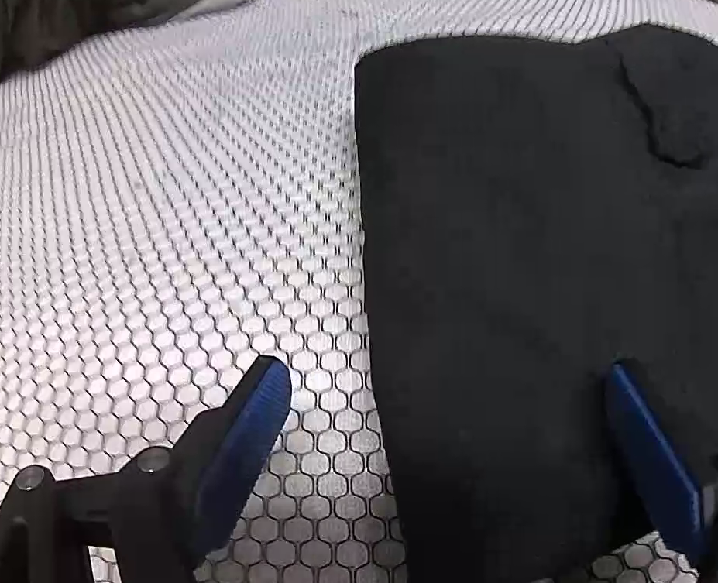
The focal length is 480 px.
How distant is the spot at pixel (432, 159) from the hex-pattern mattress @ (111, 229) in centimetres? Roughly is fine. Tell me briefly. -> approx 18 cm
Is the hex-pattern mattress @ (111, 229) more in the foreground than the spot at pixel (432, 159)? Answer yes or no. -> No
How far away does the spot at pixel (469, 440) sit from the point where this was shot in centimetres? Roughly is fine. Tell me briefly. -> 12 cm from the camera.
For this image, determine the depth of the spot at pixel (375, 19). (in centimetres) Roughly is fine. Tell me briefly. -> I'd estimate 38 cm.
What's the distance from my viewpoint to the spot at pixel (631, 228) in centimetres? Roughly is fine. Tell me briefly. -> The depth is 16 cm.
